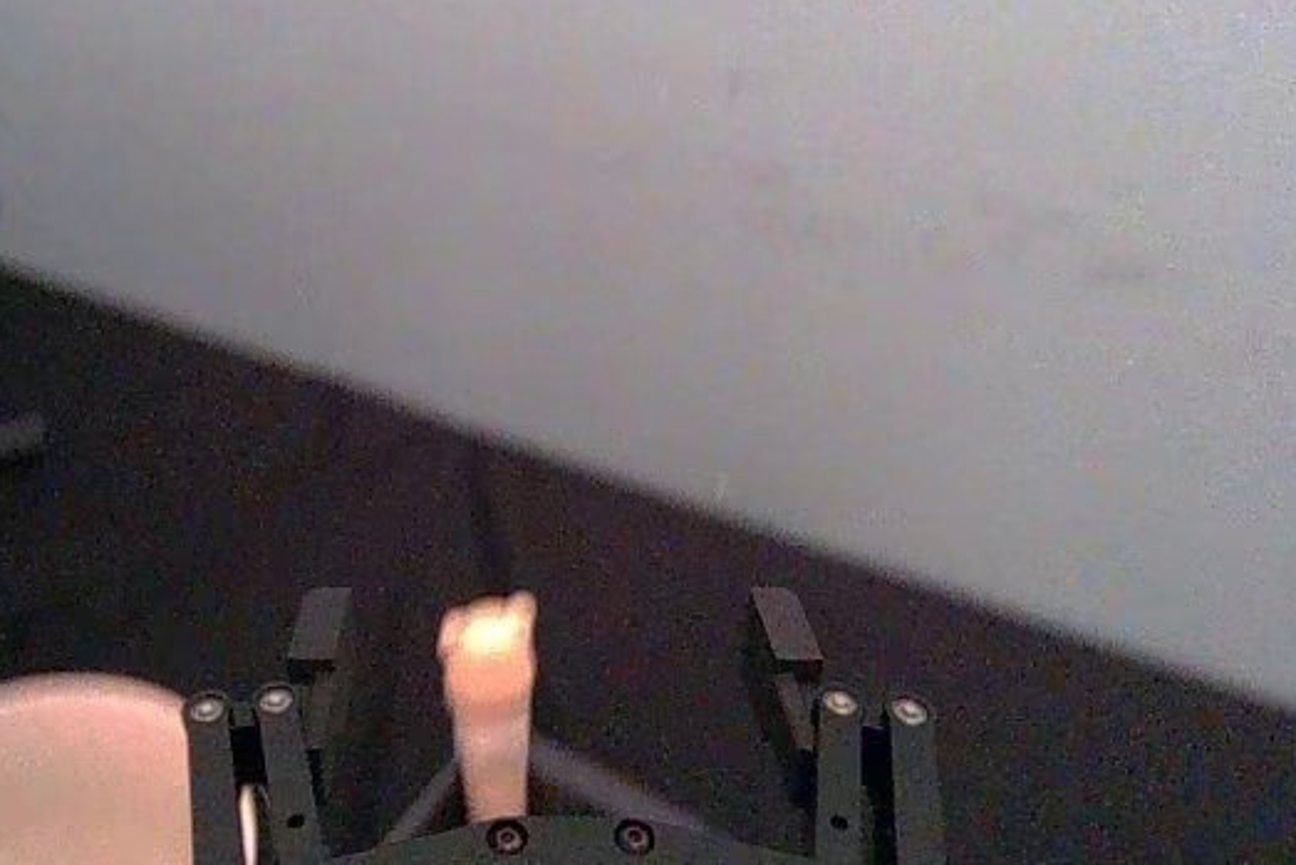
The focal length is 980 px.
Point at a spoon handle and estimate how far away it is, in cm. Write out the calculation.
Pixel: (486, 697)
Opposite edges: (447, 707), (531, 707)
Size in pixels = 531 - 447 = 84 px
True size ≈ 1.7 cm
Distance = focal length × true size / size in pixels = 980 × 1.7 / 84 = 19.8 cm
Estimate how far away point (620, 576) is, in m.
0.46
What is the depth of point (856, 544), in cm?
47.7
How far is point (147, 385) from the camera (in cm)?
60.7
